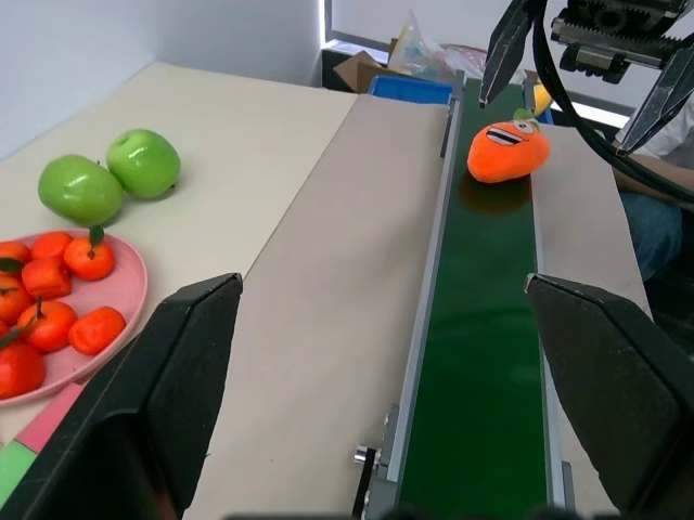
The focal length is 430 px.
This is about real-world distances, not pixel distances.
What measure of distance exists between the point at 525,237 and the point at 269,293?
22.8 cm

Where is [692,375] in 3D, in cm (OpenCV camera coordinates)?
(5.0, 1.7, 6.1)

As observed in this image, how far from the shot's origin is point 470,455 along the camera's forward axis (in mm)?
234

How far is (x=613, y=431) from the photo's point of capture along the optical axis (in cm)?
7.0

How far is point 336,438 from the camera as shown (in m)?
0.30

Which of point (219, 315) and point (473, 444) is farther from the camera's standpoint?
point (473, 444)

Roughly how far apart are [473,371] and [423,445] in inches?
2.35

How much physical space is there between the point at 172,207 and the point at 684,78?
0.46m

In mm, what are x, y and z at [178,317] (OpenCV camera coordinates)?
(-29, 10, 73)

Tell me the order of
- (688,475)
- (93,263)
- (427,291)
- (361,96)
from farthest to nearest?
1. (361,96)
2. (93,263)
3. (427,291)
4. (688,475)

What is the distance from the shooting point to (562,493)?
218 millimetres

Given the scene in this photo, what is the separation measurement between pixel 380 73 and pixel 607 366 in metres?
1.46

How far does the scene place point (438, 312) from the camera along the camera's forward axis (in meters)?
0.30

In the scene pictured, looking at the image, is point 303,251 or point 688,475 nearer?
point 688,475

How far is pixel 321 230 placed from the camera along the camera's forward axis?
45.5 centimetres

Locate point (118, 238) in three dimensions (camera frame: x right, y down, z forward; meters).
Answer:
(-0.216, -0.022, 0.406)

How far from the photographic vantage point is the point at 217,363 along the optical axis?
8.4 cm

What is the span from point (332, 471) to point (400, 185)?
0.33 meters

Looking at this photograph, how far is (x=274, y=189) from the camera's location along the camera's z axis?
506 mm

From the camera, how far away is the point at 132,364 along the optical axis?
0.209 feet

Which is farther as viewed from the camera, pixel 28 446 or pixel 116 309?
pixel 116 309

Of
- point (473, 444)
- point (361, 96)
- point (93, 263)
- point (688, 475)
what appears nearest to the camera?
point (688, 475)

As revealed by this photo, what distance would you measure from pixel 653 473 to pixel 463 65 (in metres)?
1.23
